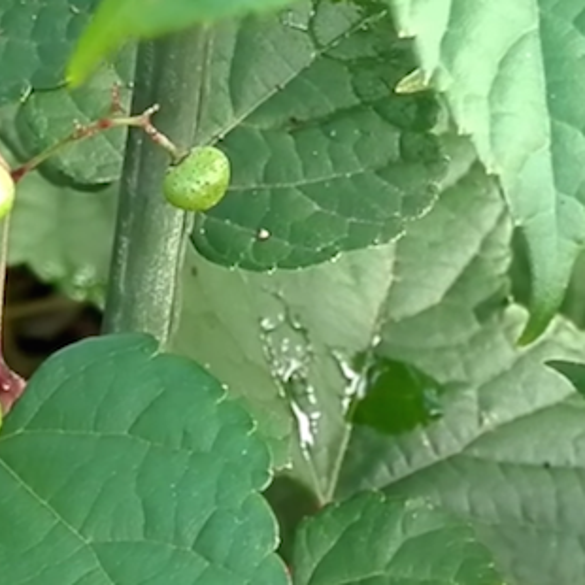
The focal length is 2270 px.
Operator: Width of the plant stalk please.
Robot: Roughly 8 millimeters.
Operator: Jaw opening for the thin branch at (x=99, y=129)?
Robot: Somewhere near 1 millimeter.
